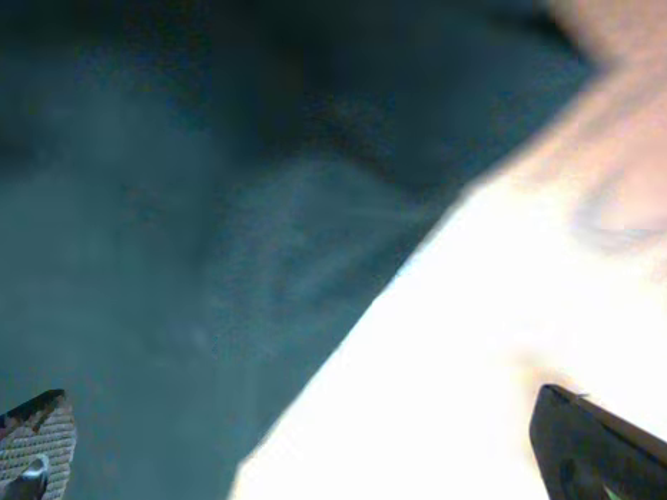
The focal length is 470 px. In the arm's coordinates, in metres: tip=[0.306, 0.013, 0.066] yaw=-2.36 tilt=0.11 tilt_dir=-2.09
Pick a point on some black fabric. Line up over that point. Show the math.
Black fabric: pixel (132, 215)
Going straight down, the gripper lands at: (276, 263)
Error right in the picture: about -0.049 m
Error up in the picture: about 0.020 m
Picture right, in the arm's axes = (cos(yaw), sin(yaw)) = (cos(-2.36), sin(-2.36)) = (-0.710, -0.704)
Picture up, in the arm's axes = (-sin(yaw), cos(yaw)) = (0.704, -0.710)
Move = error right * picture right + error up * picture up = -0.049 * (-0.710, -0.704) + 0.020 * (0.704, -0.710) = (0.049, 0.020) m
Target = tip + move = (0.306, 0.013) + (0.049, 0.020) = (0.355, 0.033) m
Length of the move = sqrt(0.049^2 + 0.020^2) = 0.053 m
Lined up to begin with (within 0.02 m)? 0.053 >= 0.02, so no
